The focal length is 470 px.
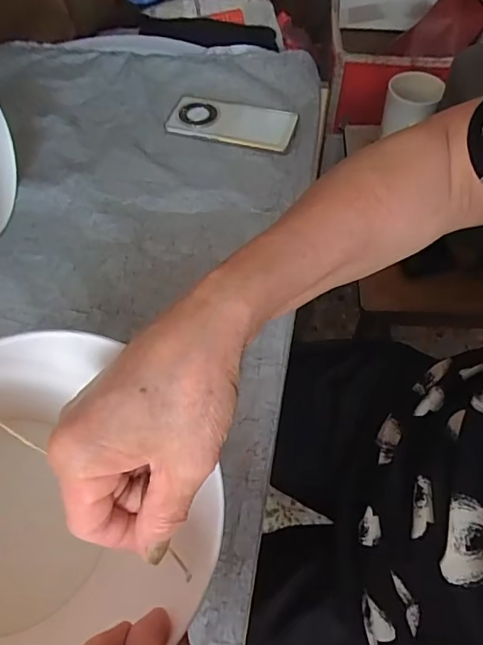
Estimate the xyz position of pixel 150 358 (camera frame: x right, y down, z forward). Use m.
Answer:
(-0.039, 0.015, 0.200)

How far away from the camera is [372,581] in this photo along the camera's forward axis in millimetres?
362

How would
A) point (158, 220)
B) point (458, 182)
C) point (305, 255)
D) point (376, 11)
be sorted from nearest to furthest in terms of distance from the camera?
point (305, 255) → point (458, 182) → point (158, 220) → point (376, 11)

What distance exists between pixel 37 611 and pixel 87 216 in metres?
0.370

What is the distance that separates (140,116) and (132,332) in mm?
325

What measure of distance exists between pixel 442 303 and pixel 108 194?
0.478m

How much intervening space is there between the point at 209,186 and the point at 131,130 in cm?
14.5

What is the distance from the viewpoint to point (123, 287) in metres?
0.462

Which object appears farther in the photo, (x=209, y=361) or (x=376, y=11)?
(x=376, y=11)

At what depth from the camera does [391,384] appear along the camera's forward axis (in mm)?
465

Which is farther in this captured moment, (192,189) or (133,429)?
(192,189)

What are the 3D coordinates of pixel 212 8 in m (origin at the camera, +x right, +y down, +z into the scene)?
(-0.064, -0.696, 1.038)

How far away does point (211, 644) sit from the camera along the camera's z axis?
0.303m

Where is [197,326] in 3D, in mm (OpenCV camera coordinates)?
(-20, 2, 206)

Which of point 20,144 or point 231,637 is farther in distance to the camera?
point 20,144

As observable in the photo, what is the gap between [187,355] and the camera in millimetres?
199

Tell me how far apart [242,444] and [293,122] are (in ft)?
1.392

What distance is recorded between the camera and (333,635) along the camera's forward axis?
0.371 meters

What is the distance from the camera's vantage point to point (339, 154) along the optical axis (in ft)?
4.128

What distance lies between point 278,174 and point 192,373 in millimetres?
399

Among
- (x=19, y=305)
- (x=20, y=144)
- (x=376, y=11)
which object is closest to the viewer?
(x=19, y=305)

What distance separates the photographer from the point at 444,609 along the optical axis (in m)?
0.320

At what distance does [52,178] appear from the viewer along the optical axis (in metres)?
0.539
